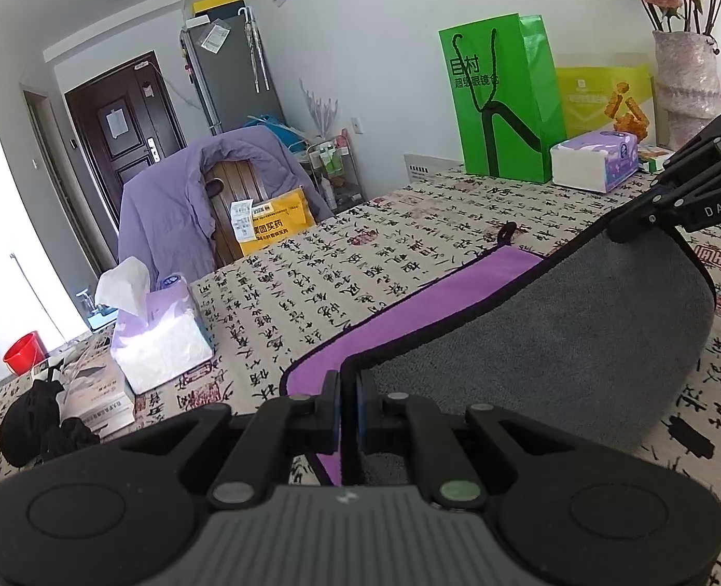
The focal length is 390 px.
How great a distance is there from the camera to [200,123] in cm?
406.4

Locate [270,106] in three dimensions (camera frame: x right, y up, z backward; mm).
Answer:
(-714, 1496, -2796)

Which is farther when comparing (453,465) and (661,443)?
(661,443)

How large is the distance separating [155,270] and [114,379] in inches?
23.86

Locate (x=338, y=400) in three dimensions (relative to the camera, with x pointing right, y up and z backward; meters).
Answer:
(-0.006, -0.031, -0.109)

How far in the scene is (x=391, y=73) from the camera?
1.393 meters

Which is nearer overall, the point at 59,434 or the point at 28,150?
the point at 59,434

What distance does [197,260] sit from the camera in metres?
0.913

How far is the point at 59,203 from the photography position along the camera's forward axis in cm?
247.5

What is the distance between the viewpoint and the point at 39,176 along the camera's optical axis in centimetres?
215.7

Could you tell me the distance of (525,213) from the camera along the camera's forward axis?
484 mm

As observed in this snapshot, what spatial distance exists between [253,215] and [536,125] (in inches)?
22.90

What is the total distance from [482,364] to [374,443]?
0.109 m

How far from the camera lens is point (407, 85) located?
135.5 centimetres

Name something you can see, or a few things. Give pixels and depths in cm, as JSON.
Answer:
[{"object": "green bag", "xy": [501, 100], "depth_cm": 53.9}, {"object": "yellow bag", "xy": [273, 222], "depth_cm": 79.0}]

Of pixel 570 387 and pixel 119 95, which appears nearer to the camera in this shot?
pixel 570 387

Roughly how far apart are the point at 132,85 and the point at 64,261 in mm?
2585

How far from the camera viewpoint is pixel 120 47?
3.194 metres
